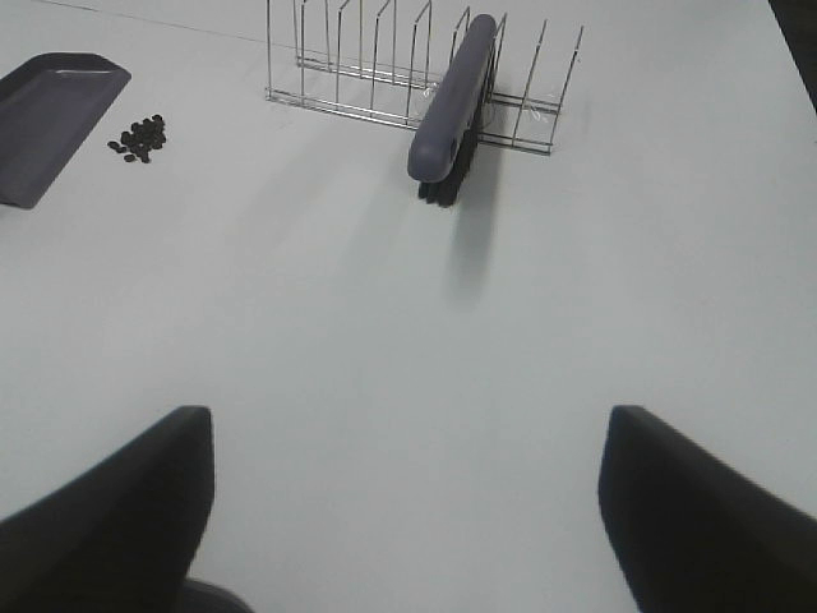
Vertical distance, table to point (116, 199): 0.00 m
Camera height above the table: 0.36 m
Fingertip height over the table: 0.25 m
